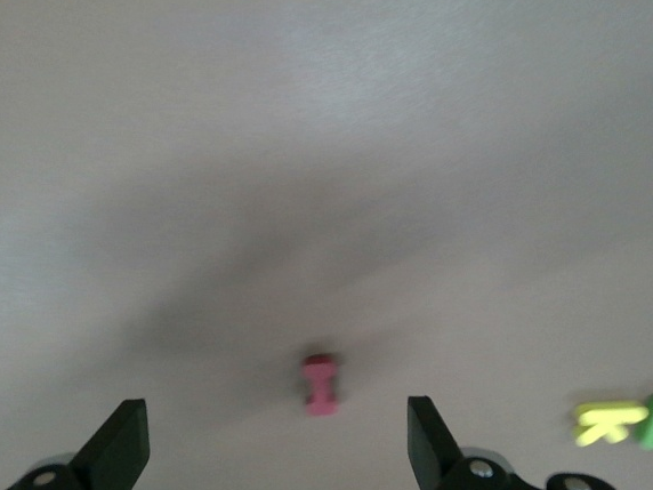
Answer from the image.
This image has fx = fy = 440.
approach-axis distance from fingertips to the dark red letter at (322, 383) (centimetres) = 6.4
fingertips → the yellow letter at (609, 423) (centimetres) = 19.8
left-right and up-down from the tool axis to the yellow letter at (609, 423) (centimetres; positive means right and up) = 17.8, -4.9
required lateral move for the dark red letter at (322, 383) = right
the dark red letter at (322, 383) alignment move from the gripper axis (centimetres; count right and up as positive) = 1.9, -2.1
